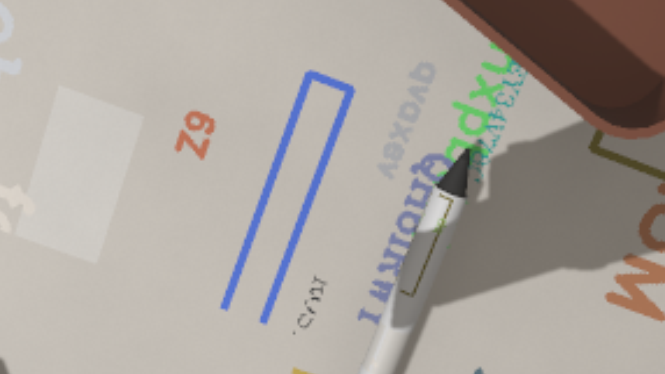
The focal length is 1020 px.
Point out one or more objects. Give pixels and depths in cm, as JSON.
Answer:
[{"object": "pen", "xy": [377, 370], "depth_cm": 22.4}]

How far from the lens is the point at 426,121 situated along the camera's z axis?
0.216 metres

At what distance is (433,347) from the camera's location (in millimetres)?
230

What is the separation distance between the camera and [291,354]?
233 mm

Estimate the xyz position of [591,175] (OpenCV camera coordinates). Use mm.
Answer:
(56, -2, 217)

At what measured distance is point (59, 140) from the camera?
0.729ft

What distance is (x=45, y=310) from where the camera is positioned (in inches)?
9.19

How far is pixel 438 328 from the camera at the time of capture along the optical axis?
22.9 centimetres

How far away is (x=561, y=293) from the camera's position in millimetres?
224

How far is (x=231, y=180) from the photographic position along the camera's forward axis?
0.729ft
